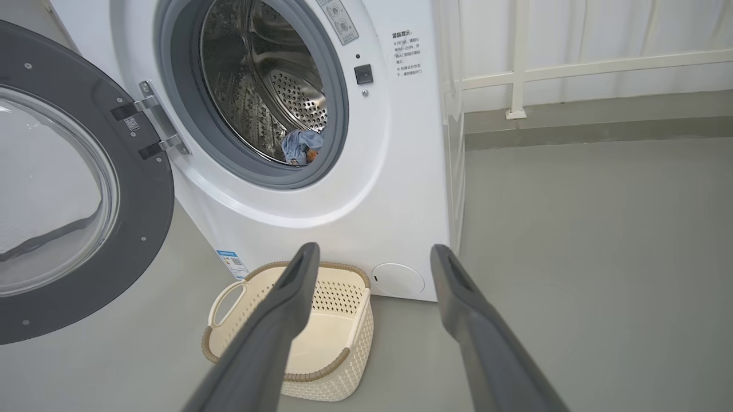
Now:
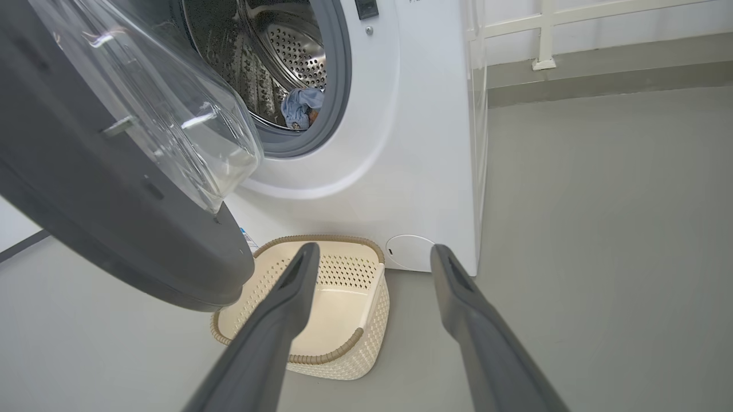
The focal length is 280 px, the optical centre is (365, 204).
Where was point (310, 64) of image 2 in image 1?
[307, 105]
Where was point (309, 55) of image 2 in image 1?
[307, 97]
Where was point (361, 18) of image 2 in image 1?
[358, 83]
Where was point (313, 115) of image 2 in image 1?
[310, 153]
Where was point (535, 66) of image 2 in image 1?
[508, 116]
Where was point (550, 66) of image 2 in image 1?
[521, 116]
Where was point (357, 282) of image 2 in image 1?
[343, 307]
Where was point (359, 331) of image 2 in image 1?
[346, 350]
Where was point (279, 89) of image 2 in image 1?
[277, 126]
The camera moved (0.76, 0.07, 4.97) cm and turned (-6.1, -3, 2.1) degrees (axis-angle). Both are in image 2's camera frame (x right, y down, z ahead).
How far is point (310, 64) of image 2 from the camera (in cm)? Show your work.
Match in image 1: (307, 105)
Lens distortion: small
Corrected for the turn = (307, 105) rotated by (6.1, 3, -2.1) degrees = (316, 73)
Shift in y = 73 - 64 = 9 px, too small to triangulate
Estimated depth ≈ 65.2 cm
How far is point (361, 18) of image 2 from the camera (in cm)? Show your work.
Match in image 1: (358, 83)
Lens distortion: small
Corrected for the turn = (358, 83) rotated by (6.1, 3, -2.1) degrees = (367, 46)
Shift in y = 46 - 18 = 28 px
Pixels from centre = 46 - 204 = -158 px
Depth = (focal length × move down - pixels from centre × move ahead) / shift = (280 × 0.07 - (-158) × 4.97) / 28 = (19.6 - (-785.26)) / 28 = 804.86 / 28 = 28.7 cm
